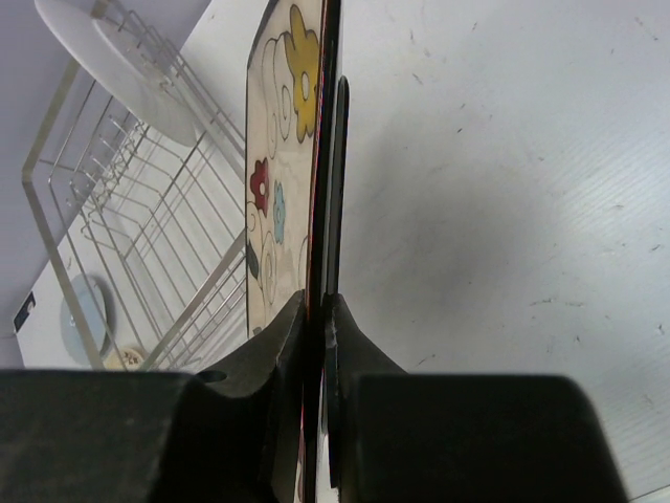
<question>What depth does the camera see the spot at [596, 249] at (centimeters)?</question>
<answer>It's roughly 30cm from the lens.</answer>
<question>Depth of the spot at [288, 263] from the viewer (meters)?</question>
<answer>I'd say 0.19m.</answer>
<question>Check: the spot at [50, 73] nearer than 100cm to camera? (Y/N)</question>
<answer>Y</answer>
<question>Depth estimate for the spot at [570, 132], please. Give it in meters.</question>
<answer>The spot at [570, 132] sits about 0.31m away.</answer>
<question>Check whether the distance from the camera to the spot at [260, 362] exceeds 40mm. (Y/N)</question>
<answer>Y</answer>
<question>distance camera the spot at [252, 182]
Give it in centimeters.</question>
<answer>28cm, roughly.</answer>
